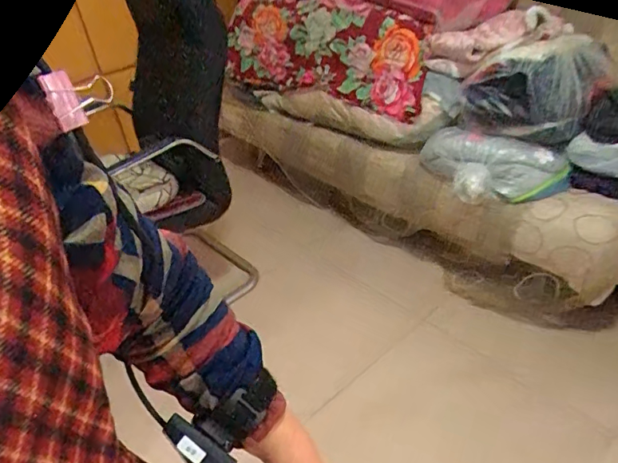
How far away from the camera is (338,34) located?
67.06 inches

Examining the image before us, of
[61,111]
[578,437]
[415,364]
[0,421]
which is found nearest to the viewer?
[0,421]

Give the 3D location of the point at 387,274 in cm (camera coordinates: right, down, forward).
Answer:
(29.0, 15.8, 180.3)

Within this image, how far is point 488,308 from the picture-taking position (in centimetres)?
161.1

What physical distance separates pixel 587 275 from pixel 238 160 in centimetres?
160.7

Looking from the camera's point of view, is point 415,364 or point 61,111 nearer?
point 61,111

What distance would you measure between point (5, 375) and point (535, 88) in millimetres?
1412

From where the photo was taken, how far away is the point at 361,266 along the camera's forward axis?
184.6 cm

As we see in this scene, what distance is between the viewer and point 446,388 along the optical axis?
161.7 cm

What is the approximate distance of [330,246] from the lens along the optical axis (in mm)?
1907

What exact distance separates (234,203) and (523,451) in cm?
137.3

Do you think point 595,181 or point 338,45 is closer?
point 595,181

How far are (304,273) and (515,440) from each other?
0.926m

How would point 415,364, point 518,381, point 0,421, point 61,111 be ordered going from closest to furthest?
point 0,421 < point 61,111 < point 518,381 < point 415,364

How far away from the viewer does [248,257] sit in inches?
80.43

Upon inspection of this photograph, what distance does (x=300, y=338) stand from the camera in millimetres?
1924

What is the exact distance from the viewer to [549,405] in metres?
1.429

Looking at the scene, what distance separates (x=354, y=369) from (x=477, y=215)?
717 mm

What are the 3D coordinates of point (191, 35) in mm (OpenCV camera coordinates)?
(-307, -511, 1275)

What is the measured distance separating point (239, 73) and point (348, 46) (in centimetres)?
60.9

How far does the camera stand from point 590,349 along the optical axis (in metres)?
1.490

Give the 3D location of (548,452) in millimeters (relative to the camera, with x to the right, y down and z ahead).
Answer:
(654, 604, 1337)

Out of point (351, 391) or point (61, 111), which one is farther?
point (351, 391)
